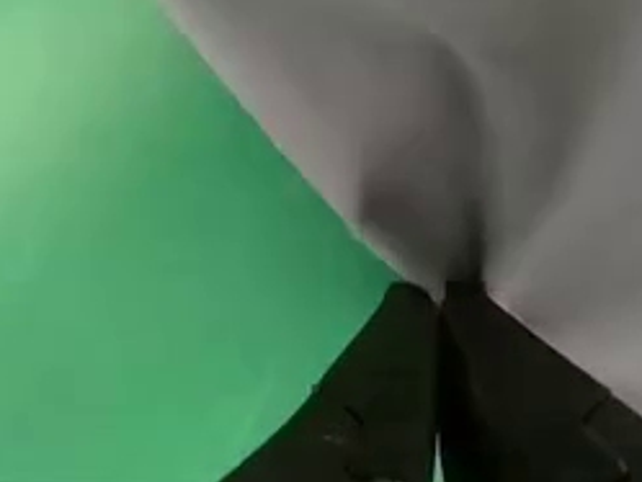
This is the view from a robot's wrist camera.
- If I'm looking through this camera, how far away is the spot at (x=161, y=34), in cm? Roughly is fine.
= 11
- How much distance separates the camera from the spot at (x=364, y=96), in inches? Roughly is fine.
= 4
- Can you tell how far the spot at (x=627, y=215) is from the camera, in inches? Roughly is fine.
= 4
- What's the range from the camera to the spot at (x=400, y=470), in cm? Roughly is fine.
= 6
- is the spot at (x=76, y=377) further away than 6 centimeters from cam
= yes
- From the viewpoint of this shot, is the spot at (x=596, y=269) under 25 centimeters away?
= yes
